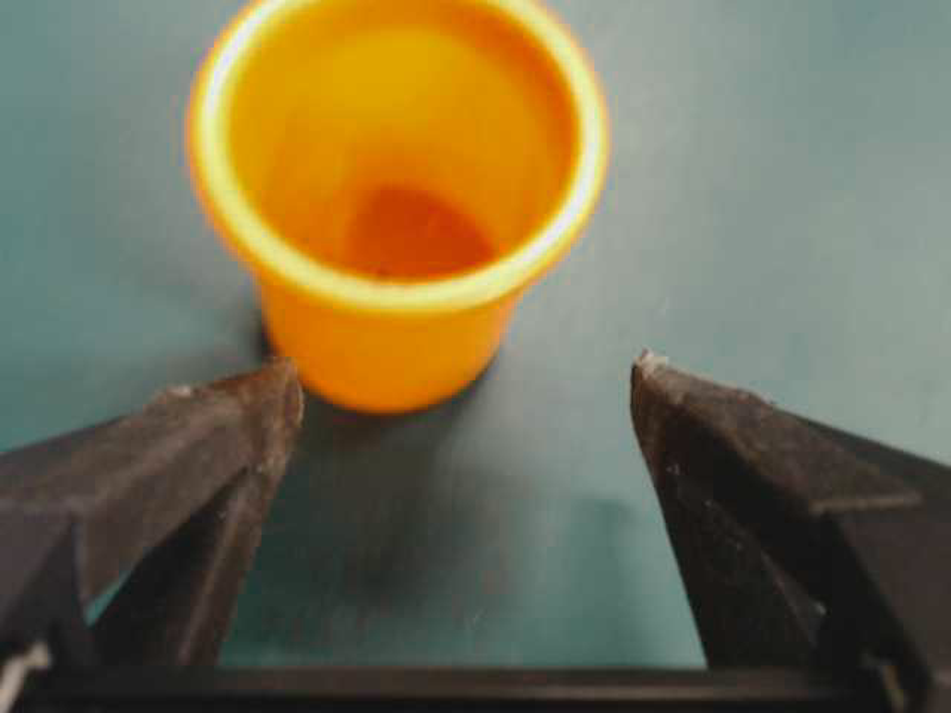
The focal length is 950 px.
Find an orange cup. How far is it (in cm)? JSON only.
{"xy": [397, 156], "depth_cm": 17.7}
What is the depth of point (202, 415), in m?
0.128
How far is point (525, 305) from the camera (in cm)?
19.1
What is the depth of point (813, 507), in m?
0.096
